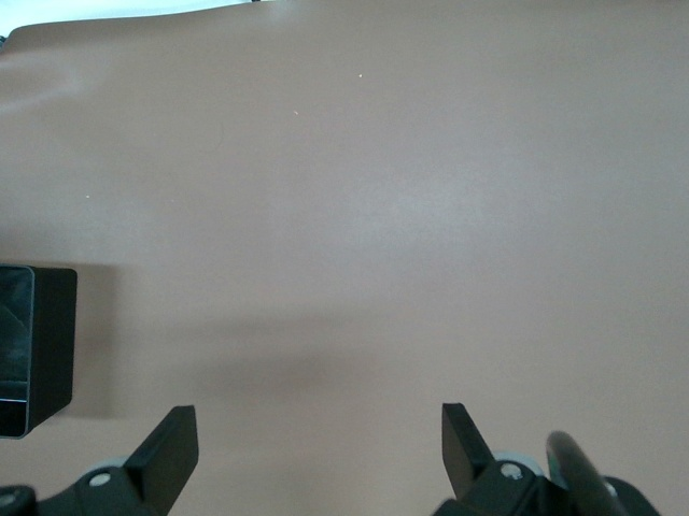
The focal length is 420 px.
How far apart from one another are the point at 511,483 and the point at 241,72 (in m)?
0.689

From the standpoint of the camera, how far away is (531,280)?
0.644 m

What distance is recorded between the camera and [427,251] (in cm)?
64.9

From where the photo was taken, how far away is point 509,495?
3.76 inches

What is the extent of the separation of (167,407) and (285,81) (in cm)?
55.6

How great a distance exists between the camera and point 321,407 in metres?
0.659

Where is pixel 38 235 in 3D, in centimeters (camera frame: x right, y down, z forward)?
(-50.3, -3.9, 67.2)

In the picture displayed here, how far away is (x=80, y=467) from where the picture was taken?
2.209 ft

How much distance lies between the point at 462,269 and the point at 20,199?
2.363 feet

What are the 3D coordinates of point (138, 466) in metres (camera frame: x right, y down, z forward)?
(-0.058, 0.058, 0.115)

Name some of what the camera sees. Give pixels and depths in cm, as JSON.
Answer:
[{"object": "box wall", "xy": [38, 344], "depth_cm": 57.4}]

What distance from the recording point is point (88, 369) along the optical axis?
672 mm

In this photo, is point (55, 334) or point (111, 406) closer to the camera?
point (55, 334)

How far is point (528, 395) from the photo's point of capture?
646mm

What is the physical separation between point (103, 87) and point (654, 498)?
1.083m

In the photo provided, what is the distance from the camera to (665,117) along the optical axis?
63.1 cm
